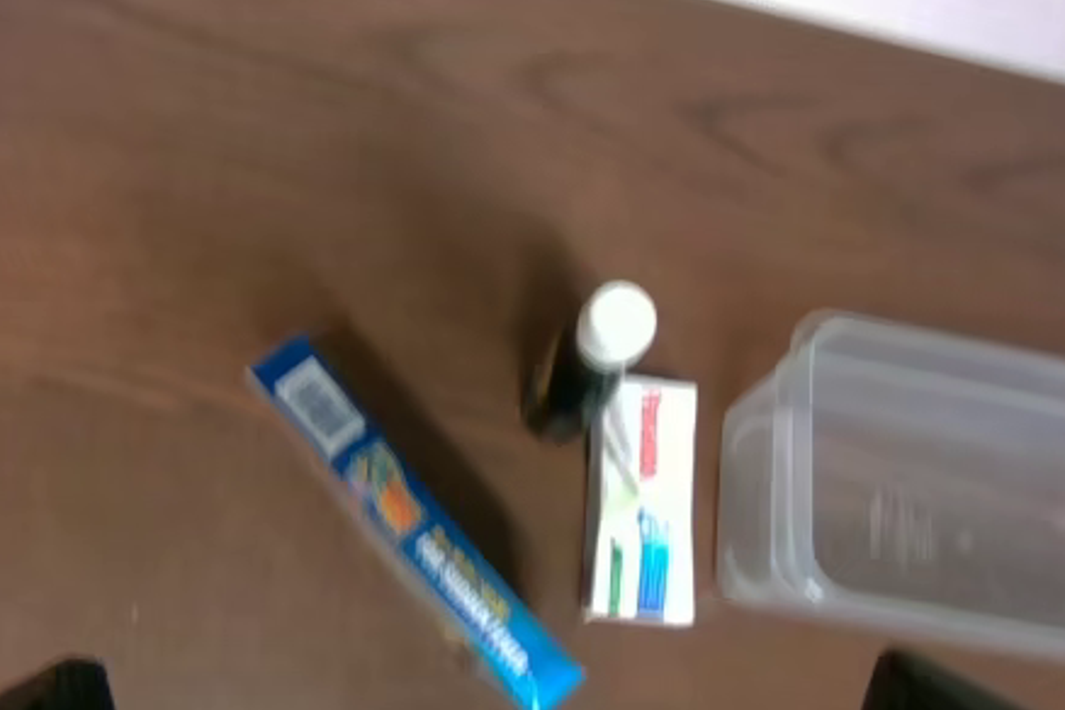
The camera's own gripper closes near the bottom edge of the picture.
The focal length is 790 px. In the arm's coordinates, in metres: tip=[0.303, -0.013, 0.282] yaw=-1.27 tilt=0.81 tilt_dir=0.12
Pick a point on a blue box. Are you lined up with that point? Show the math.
Blue box: pixel (441, 562)
Where the gripper would land, going straight down: (350, 690)
Error right in the image ≈ 0.025 m
Error up in the image ≈ 0.044 m
Image right, in the arm's axes = (cos(yaw), sin(yaw)) = (cos(-1.27), sin(-1.27)) = (0.296, -0.955)
Image up, in the arm's axes = (-sin(yaw), cos(yaw)) = (0.955, 0.296)
Move = error right · image right + error up · image up = 0.025 · (0.296, -0.955) + 0.044 · (0.955, 0.296) = (0.049, -0.011) m
New position = tip + move = (0.303, -0.013) + (0.049, -0.011) = (0.352, -0.024) m
Length of the move = √(0.049² + (-0.011)²) = 0.050 m
Lined up (within 0.02 m)? 0.050 ≥ 0.02, so no
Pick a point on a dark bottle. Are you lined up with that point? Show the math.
Dark bottle: pixel (596, 348)
Where the gripper would land, going straight down: (350, 690)
Error right in the image ≈ 0.086 m
Error up in the image ≈ 0.132 m
Image right, in the arm's axes = (cos(yaw), sin(yaw)) = (cos(-1.27), sin(-1.27)) = (0.296, -0.955)
Image up, in the arm's axes = (-sin(yaw), cos(yaw)) = (0.955, 0.296)
Move = error right · image right + error up · image up = 0.086 · (0.296, -0.955) + 0.132 · (0.955, 0.296) = (0.152, -0.043) m
New position = tip + move = (0.303, -0.013) + (0.152, -0.043) = (0.455, -0.056) m
Length of the move = √(0.152² + (-0.043)²) = 0.158 m
Lined up (within 0.02 m)? 0.158 ≥ 0.02, so no
